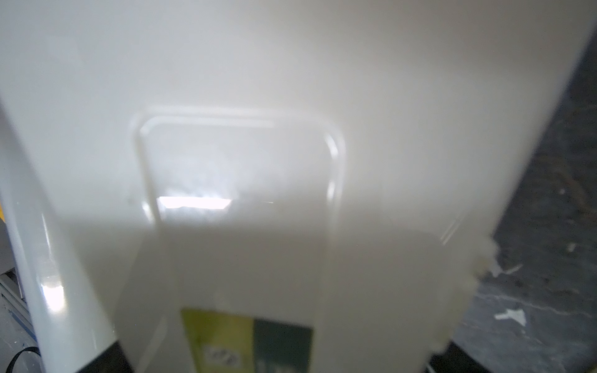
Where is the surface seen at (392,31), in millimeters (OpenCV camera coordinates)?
(13, -19, 28)

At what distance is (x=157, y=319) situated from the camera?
45 mm

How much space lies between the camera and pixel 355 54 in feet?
0.09

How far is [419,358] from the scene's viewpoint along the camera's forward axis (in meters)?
0.05

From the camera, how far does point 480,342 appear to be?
0.11m

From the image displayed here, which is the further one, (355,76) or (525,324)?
(525,324)

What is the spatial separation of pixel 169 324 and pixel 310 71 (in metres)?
0.05

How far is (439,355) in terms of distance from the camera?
63 mm

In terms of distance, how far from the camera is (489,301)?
102mm

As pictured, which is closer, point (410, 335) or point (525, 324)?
point (410, 335)

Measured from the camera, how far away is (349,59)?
0.094 feet

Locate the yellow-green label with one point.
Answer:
[219,335]

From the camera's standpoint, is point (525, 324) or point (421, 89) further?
point (525, 324)

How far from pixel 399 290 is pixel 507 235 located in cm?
9.6

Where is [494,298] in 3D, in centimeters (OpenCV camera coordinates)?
(9.9, 5.0, 10.1)

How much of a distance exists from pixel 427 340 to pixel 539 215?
0.09 meters

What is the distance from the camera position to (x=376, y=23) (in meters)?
0.03

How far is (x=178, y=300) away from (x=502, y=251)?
0.13m
